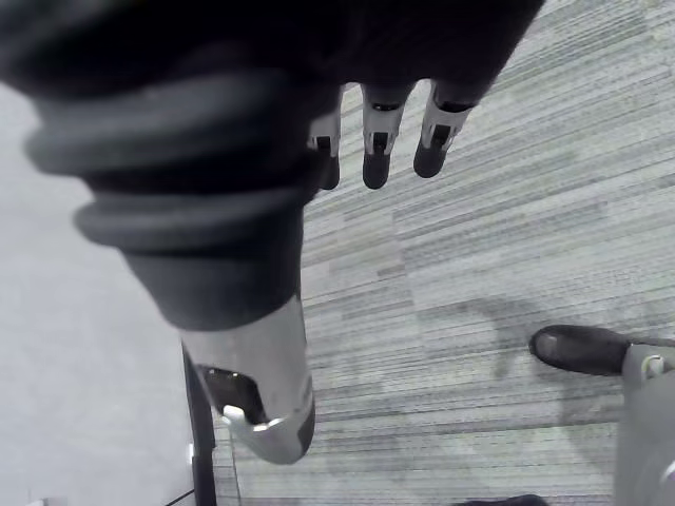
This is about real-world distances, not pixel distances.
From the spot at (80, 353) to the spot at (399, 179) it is twenty-seven inches.
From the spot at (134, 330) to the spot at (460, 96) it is thirty inches.
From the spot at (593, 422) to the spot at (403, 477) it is twelve inches.
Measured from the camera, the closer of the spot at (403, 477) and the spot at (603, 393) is the spot at (603, 393).
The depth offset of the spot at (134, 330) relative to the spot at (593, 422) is nine inches.
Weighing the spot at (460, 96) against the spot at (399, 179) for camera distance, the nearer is the spot at (460, 96).
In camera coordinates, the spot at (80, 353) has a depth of twenty-three inches.
